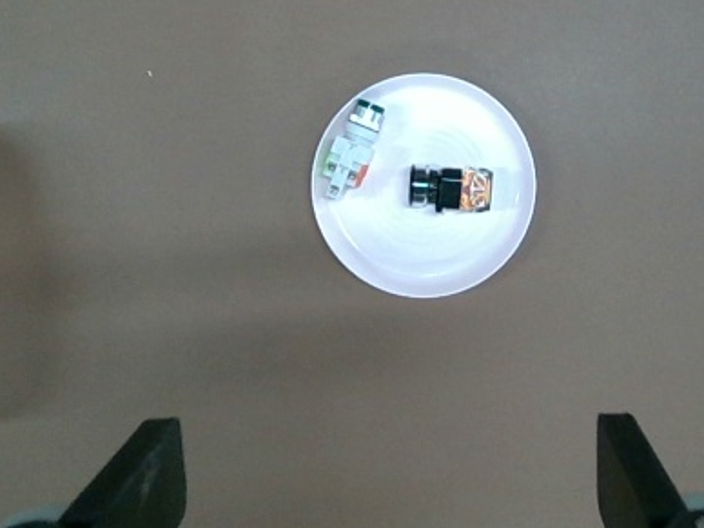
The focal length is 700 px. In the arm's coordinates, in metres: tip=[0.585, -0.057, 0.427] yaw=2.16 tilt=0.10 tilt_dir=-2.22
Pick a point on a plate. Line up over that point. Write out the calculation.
Plate: at (405, 251)
Spot straight below the gripper: (436, 235)
Error right in the image: about -0.026 m
Error up in the image: about -0.012 m
Image right, in the arm's axes = (cos(yaw), sin(yaw)) = (cos(2.16), sin(2.16)) = (-0.556, 0.831)
Image up, in the arm's axes = (-sin(yaw), cos(yaw)) = (-0.831, -0.556)
Move = error right * image right + error up * image up = -0.026 * (-0.556, 0.831) + (-0.012) * (-0.831, -0.556) = (0.024, -0.015) m
Target = tip + move = (0.585, -0.057) + (0.024, -0.015) = (0.609, -0.072) m
Length of the move = sqrt(0.024^2 + (-0.015)^2) = 0.028 m
Already lined up (within 0.02 m)? 0.028 >= 0.02, so no
